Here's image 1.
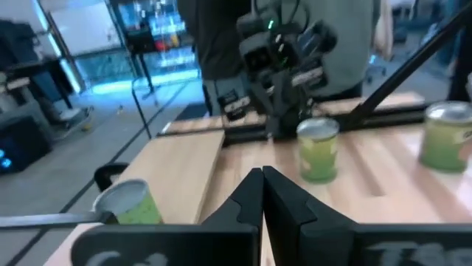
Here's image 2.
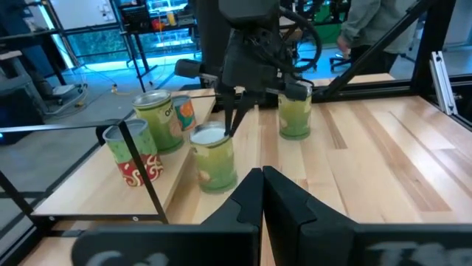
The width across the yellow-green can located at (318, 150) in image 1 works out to 2.4 inches.
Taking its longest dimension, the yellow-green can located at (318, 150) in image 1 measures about 4.5 inches.
